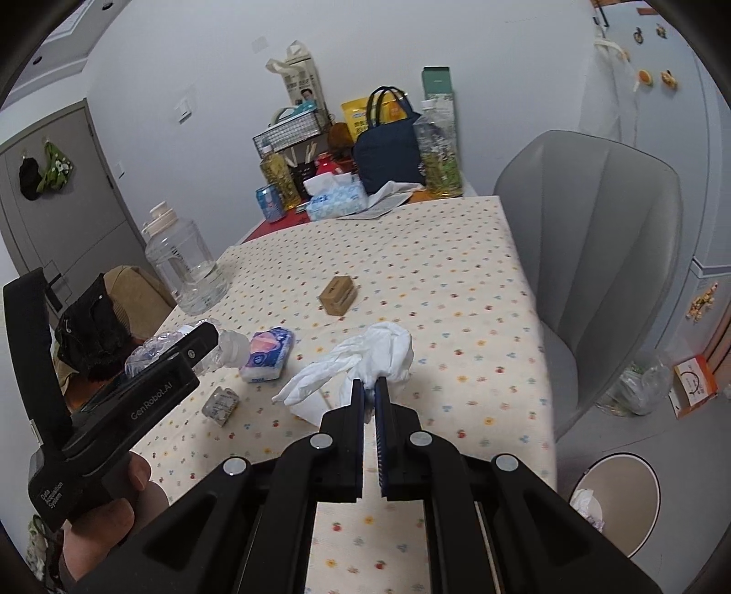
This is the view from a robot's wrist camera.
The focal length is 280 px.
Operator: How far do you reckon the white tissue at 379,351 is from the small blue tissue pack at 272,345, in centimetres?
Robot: Close to 21.4 centimetres.
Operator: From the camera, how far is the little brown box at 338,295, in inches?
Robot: Close to 13.8 inches.
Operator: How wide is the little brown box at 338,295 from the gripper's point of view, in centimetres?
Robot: Close to 3.9 centimetres.
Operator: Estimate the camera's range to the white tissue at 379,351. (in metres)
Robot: Estimated at 0.149 metres.
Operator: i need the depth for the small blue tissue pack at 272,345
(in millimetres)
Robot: About 326 millimetres from the camera.
